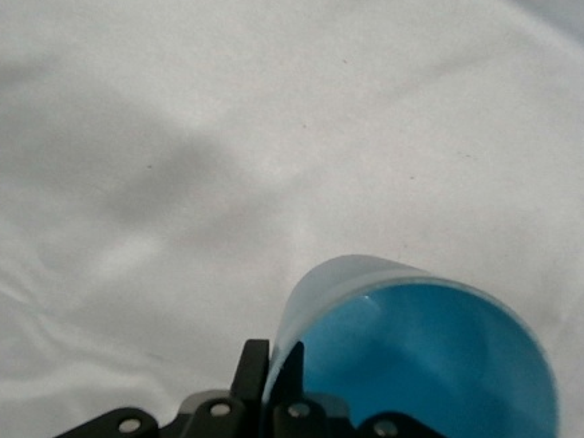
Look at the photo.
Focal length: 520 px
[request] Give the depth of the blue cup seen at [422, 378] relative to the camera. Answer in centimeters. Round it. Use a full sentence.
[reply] The blue cup seen at [422, 378] is at a depth of 20 cm.
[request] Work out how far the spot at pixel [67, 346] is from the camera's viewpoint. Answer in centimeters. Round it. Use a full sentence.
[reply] The spot at pixel [67, 346] appears at a camera distance of 36 cm.
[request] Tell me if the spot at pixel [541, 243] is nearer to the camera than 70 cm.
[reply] yes
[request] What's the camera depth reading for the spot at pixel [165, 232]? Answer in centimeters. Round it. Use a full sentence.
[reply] The range from the camera to the spot at pixel [165, 232] is 34 cm.
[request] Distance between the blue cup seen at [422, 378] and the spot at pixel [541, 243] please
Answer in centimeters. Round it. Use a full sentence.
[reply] The spot at pixel [541, 243] lies at a distance from the blue cup seen at [422, 378] of about 19 cm.
